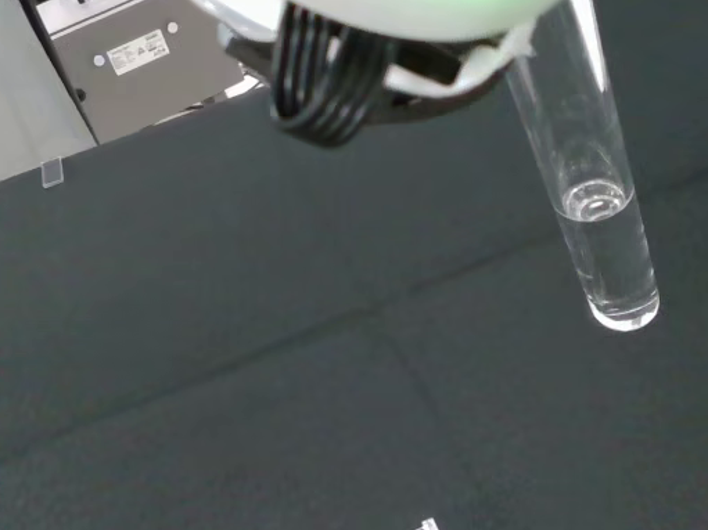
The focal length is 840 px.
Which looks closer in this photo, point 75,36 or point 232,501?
point 232,501

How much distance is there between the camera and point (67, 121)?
159.7cm

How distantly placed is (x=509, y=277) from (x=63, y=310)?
12.04 inches

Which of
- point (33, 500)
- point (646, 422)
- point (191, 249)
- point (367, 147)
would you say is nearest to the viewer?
point (646, 422)

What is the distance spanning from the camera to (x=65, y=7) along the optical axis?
5.242 feet

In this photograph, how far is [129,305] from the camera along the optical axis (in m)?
0.58

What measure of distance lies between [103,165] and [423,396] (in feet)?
1.29

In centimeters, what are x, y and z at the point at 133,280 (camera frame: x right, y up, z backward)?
(-15.6, -1.1, -60.2)

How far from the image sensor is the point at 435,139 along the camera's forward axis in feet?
2.17

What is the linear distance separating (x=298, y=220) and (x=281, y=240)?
2.3 centimetres

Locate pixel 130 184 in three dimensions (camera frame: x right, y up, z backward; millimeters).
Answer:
(-182, 66, -697)

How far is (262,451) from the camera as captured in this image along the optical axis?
465mm

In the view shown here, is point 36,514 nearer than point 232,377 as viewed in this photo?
Yes

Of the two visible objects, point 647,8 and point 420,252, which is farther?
point 647,8

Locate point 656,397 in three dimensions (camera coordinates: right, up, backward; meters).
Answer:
(0.157, -0.069, -0.441)

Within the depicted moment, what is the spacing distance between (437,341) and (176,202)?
0.27 m

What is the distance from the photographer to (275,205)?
2.090 ft

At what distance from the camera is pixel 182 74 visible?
1685 mm

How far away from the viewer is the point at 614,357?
46.7 centimetres

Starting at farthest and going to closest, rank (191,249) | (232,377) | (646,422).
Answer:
(191,249), (232,377), (646,422)

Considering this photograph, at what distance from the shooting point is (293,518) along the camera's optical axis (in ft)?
1.41

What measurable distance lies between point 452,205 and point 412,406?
7.09 inches

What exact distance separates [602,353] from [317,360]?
6.46 inches
